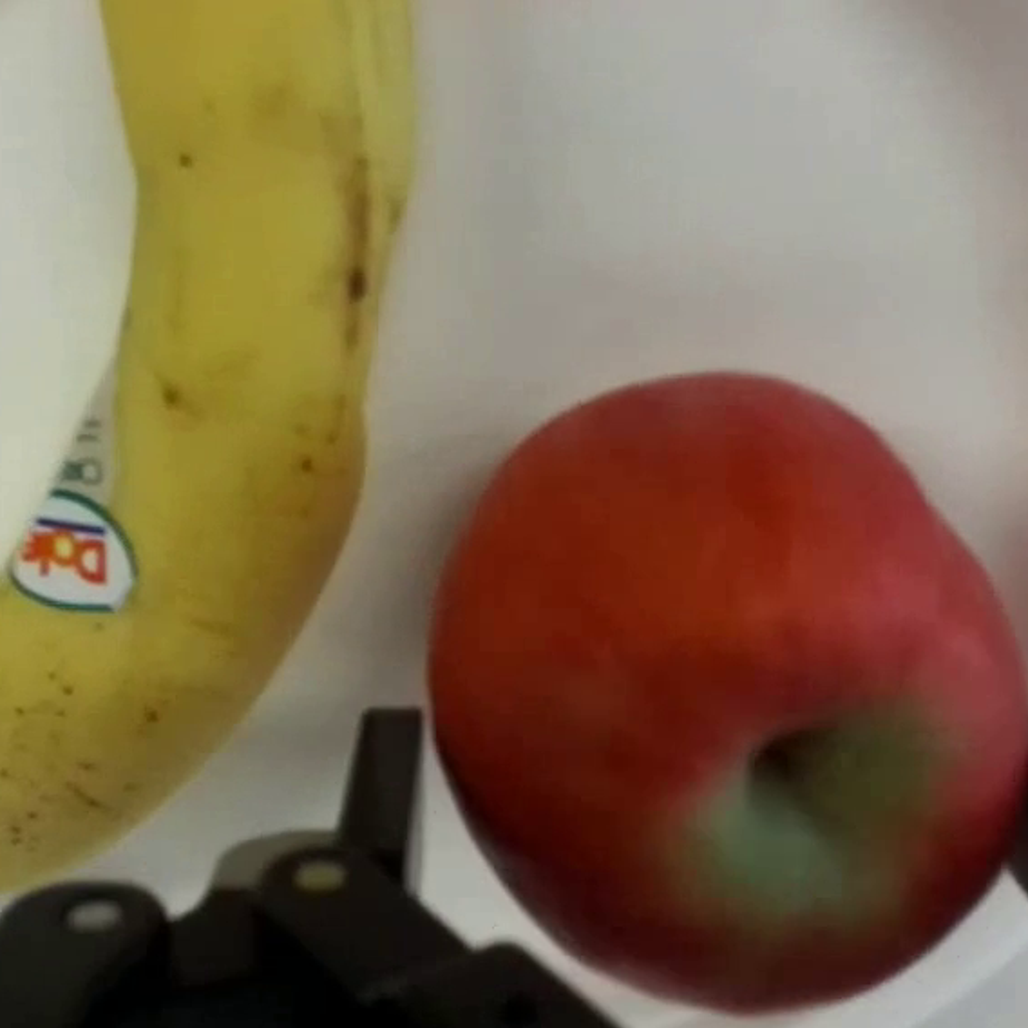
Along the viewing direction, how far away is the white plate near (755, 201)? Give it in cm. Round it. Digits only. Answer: 17
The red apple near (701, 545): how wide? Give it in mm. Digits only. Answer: 62
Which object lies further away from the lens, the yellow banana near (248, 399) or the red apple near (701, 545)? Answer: yellow banana
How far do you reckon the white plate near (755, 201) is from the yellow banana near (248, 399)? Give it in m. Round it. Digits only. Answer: 0.07
